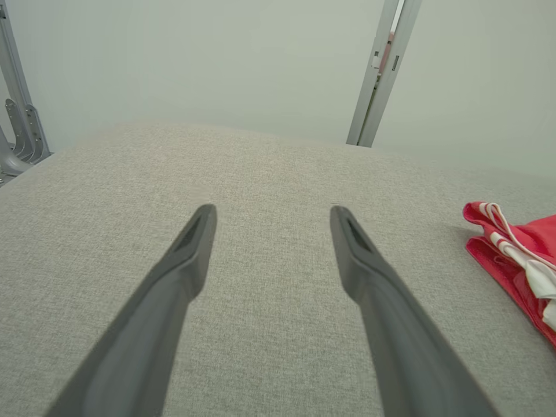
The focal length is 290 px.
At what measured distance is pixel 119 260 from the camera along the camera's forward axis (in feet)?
0.77

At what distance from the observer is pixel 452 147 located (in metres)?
0.82

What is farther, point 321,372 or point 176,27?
point 176,27

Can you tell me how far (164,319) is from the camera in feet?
0.22

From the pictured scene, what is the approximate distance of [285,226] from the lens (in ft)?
0.95

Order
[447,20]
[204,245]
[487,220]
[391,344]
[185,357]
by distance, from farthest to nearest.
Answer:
[447,20] → [487,220] → [185,357] → [204,245] → [391,344]

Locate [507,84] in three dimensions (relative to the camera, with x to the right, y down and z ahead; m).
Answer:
(0.586, -0.316, 0.711)

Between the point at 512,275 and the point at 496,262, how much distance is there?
0.055 ft

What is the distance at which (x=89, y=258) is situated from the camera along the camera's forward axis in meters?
0.23

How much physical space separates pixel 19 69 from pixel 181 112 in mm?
500

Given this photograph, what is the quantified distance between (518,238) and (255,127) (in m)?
0.67

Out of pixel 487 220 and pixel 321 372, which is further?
pixel 487 220

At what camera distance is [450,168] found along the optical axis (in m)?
0.47

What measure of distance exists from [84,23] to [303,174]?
765mm

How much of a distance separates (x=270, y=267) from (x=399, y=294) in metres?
0.18

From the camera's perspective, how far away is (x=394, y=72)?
71.5 centimetres

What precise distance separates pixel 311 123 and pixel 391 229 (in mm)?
562

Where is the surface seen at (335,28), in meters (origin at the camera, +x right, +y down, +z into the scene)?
(0.138, -0.436, 0.664)

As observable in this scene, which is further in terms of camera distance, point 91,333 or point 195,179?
point 195,179

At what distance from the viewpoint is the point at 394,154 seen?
19.63 inches

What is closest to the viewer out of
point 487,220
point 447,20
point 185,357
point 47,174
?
point 185,357

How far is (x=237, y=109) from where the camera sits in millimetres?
791

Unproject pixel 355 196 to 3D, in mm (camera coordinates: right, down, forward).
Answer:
(95, -16, 351)
